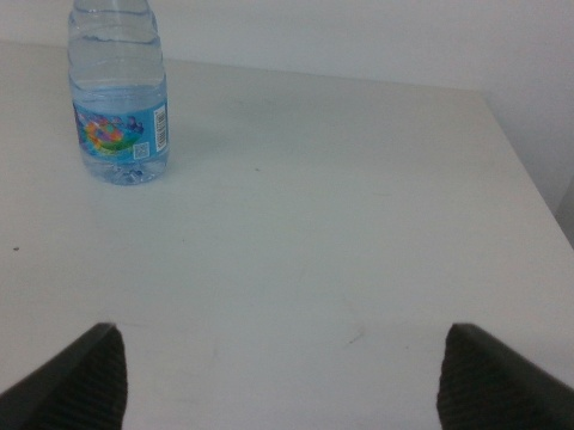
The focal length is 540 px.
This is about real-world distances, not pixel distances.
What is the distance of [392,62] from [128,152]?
13.52 inches

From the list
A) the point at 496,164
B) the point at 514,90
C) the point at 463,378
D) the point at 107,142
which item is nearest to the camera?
the point at 463,378

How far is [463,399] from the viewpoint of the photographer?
108mm

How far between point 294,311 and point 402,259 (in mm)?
92

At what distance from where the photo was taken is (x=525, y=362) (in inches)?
3.92

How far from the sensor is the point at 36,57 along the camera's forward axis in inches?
22.17

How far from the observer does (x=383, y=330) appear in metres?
0.31

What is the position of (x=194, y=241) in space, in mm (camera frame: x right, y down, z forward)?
(-62, 18, 357)

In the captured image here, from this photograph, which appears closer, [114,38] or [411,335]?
[411,335]

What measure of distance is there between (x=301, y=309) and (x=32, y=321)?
150 millimetres

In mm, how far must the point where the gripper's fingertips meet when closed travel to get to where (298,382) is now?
169

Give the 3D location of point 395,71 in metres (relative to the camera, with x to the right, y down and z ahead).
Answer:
(0.120, -0.160, 0.609)

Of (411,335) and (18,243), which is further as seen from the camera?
(18,243)

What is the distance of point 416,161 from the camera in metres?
0.48

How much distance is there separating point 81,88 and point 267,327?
0.657ft

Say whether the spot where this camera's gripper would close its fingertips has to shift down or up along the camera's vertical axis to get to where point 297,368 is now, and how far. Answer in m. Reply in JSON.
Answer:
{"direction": "down", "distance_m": 0.049}

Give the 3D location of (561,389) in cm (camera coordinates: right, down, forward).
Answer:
(4.4, 2.8, 9.0)

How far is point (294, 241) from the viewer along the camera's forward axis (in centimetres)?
36.9

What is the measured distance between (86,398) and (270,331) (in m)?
0.21

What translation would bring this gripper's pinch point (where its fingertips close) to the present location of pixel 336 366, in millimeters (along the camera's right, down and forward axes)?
(26, 49, 171)

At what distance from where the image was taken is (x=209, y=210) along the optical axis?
15.21 inches

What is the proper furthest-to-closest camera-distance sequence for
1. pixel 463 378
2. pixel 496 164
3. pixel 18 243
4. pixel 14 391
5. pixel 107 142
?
pixel 496 164 → pixel 107 142 → pixel 18 243 → pixel 463 378 → pixel 14 391

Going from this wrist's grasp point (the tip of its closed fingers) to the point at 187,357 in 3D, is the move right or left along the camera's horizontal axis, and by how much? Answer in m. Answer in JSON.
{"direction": "left", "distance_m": 0.053}

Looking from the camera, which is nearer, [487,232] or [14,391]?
[14,391]

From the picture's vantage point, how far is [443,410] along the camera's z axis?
4.69 inches

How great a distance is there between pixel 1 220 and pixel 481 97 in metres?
0.49

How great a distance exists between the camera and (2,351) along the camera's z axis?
0.27 m
